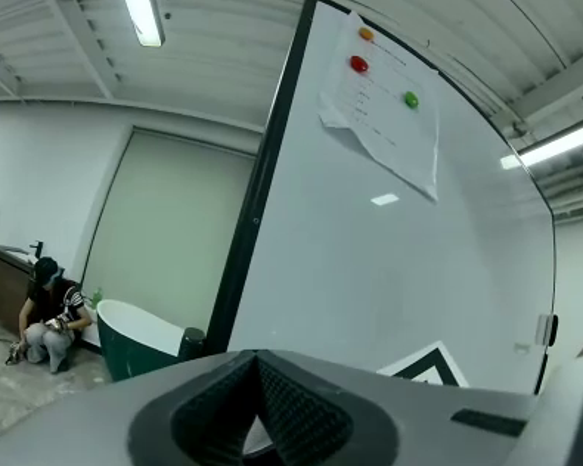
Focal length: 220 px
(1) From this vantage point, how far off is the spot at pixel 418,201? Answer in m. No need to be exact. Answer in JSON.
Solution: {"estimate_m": 0.29}
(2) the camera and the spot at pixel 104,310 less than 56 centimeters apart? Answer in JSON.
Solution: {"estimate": false}
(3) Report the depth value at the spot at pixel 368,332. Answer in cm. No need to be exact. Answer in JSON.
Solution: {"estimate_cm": 24}
